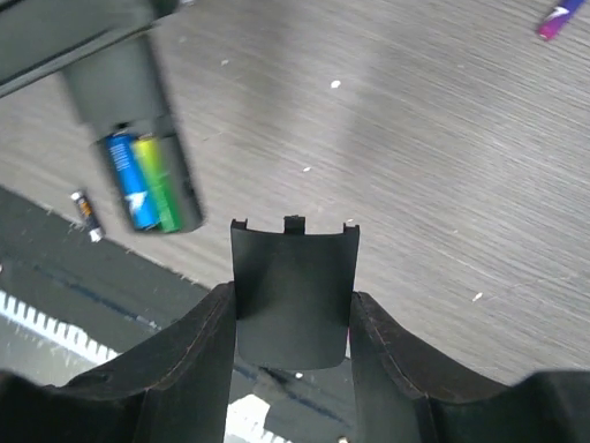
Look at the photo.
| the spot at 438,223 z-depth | 32.3 centimeters |
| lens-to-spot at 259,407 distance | 39.7 centimeters |
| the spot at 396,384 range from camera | 7.0 centimeters |
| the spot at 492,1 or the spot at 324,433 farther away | the spot at 324,433 |
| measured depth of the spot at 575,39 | 27.5 centimeters |
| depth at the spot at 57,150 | 37.2 centimeters |
